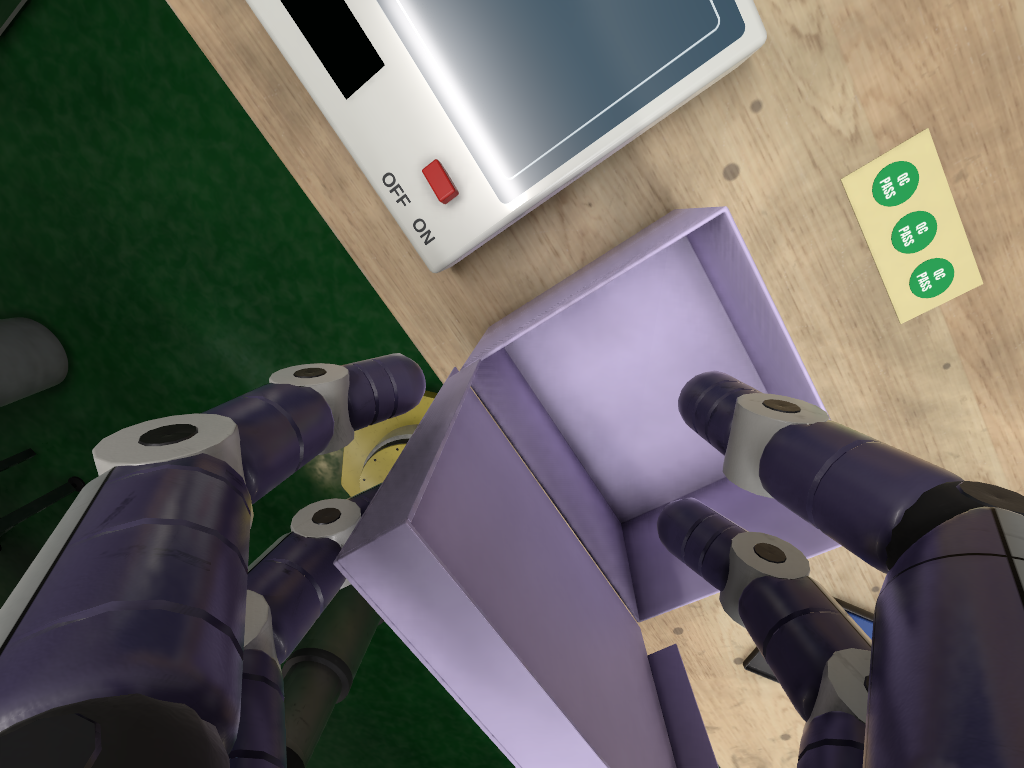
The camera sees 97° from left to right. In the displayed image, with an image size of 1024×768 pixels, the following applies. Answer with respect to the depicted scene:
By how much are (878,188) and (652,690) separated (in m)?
0.453

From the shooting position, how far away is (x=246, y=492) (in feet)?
0.350

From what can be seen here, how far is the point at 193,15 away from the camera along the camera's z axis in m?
0.403

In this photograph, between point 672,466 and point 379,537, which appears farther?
point 672,466

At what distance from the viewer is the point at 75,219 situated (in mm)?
1378

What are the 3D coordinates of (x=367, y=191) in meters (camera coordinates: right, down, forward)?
(-0.139, -0.185, 0.439)

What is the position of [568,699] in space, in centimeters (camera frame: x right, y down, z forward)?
(2.7, 15.2, 22.0)

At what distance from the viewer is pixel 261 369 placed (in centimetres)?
148.8

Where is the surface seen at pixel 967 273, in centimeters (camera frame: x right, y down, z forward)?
(40.8, -9.9, 40.9)

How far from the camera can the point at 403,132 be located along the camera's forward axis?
359mm

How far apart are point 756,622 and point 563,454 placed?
319 millimetres

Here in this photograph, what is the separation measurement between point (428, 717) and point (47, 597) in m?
2.418

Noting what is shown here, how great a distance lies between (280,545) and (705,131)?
43.7cm

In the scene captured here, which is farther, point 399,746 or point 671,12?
point 399,746

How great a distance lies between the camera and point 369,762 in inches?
84.44

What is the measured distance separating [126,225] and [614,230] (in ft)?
5.249

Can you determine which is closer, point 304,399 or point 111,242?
point 304,399

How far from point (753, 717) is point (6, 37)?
226.1 centimetres

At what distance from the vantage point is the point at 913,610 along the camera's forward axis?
72mm

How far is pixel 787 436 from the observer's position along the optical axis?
130mm

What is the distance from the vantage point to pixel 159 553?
71mm

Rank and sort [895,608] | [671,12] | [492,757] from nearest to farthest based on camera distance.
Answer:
[895,608] → [671,12] → [492,757]

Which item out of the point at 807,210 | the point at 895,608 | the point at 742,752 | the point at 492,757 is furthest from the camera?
the point at 492,757
